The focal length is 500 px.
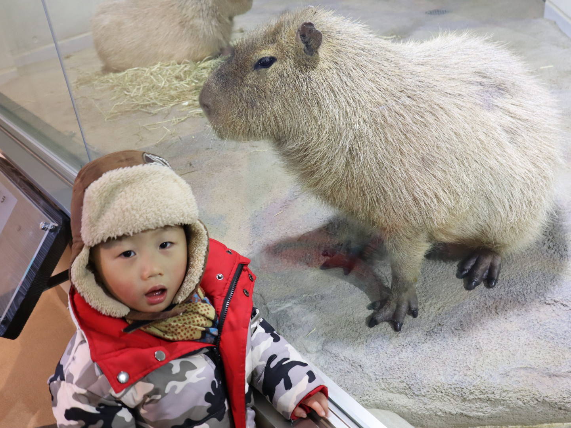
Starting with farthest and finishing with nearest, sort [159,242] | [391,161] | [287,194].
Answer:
[287,194] → [391,161] → [159,242]

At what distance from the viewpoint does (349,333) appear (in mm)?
1609

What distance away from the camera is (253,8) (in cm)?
213

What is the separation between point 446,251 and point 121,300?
1.21 metres

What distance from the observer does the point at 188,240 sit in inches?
41.5

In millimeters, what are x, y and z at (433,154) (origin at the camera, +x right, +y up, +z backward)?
(442, 178, -1493)

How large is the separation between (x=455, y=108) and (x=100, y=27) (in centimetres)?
152

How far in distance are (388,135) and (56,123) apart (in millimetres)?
1525

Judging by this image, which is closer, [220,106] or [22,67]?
[220,106]

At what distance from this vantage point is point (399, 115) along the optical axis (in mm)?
1493

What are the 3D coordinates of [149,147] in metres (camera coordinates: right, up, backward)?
(-0.62, 0.31, -2.28)

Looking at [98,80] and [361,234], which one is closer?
[361,234]

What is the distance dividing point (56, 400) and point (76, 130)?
1415 mm

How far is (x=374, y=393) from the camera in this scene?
1432 mm

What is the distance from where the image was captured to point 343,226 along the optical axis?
1849 mm

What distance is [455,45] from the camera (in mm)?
1736

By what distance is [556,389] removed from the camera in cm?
136

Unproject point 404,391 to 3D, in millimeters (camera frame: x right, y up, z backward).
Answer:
(340, -508, -1429)

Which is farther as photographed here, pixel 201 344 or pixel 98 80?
pixel 98 80

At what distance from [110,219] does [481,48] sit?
4.81 feet

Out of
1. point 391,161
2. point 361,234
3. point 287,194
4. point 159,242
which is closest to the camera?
point 159,242

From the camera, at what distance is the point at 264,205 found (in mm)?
2117

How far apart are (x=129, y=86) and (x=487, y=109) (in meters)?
1.68
